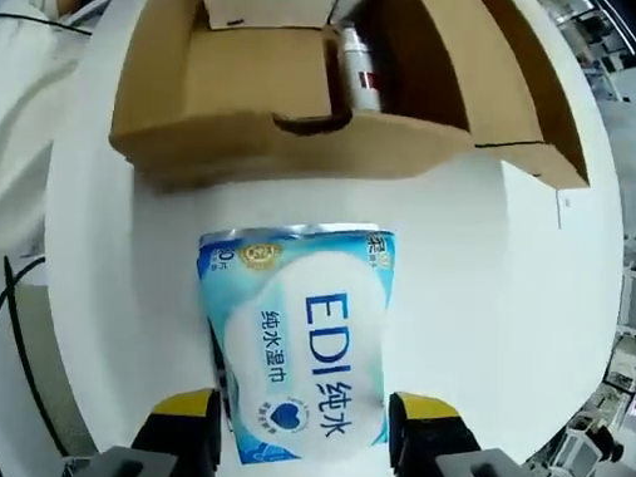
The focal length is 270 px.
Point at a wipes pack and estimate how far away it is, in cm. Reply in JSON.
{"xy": [295, 296], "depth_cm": 11.0}
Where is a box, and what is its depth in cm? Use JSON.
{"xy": [192, 75], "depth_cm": 14.7}
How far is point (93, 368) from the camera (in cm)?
16.6
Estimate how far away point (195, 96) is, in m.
0.150
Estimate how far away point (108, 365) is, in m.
0.168
